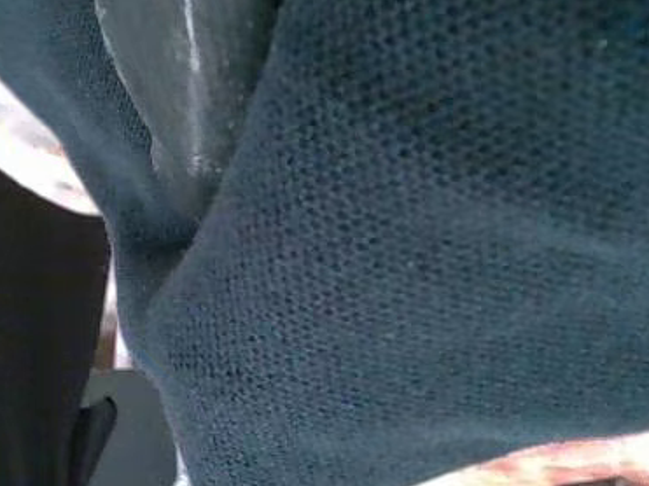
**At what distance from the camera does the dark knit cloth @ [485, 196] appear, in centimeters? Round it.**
7 cm

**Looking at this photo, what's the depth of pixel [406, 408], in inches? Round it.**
3 in

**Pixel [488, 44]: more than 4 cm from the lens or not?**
yes

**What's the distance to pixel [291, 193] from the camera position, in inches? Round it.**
3 in

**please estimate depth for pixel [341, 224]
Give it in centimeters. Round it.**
7 cm

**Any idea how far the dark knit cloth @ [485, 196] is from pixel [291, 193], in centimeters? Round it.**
2 cm

